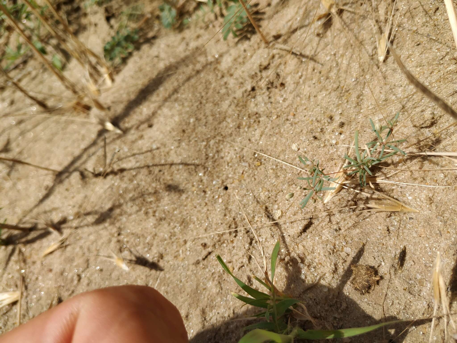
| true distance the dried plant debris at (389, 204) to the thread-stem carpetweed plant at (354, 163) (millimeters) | 18 |
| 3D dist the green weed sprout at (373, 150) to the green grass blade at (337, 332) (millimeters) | 56 |
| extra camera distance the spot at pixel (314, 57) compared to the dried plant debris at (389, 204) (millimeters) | 29 |
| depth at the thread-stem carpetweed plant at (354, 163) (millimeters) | 125 |
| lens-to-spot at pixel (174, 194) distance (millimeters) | 157 |
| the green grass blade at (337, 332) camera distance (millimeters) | 109 |
